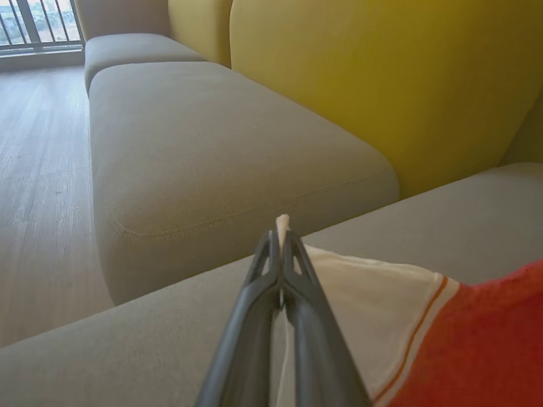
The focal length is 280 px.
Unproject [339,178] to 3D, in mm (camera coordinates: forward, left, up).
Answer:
(512, -126, 47)

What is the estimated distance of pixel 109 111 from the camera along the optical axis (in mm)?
709

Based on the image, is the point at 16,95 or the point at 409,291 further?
the point at 16,95

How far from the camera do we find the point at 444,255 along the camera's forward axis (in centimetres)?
28.6

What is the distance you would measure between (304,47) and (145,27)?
1.921 m

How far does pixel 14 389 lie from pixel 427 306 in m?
0.324

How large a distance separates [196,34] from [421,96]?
1546 mm

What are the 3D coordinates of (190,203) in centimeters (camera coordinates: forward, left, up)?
(41.1, 11.9, -0.1)

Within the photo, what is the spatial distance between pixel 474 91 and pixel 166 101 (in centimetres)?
70.7

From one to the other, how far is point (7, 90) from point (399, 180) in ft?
9.326

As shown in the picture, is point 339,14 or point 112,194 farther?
point 339,14

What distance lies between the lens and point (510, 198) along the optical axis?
39.7 cm

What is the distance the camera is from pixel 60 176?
1107mm

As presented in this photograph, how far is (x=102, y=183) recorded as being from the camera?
0.472 m

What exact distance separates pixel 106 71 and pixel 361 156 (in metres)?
1.047

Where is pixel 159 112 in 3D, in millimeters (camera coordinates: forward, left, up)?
(680, 270, 220)

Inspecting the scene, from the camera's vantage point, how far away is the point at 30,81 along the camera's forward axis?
7.543 feet

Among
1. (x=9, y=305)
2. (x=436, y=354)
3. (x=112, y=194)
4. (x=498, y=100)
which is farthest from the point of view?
(x=9, y=305)

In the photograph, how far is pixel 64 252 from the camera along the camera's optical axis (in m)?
0.777

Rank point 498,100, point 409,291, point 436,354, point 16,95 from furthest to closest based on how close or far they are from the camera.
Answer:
point 16,95
point 498,100
point 409,291
point 436,354

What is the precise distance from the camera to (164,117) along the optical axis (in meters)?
0.656

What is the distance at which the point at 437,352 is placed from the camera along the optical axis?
19.8cm

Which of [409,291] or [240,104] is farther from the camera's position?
[240,104]
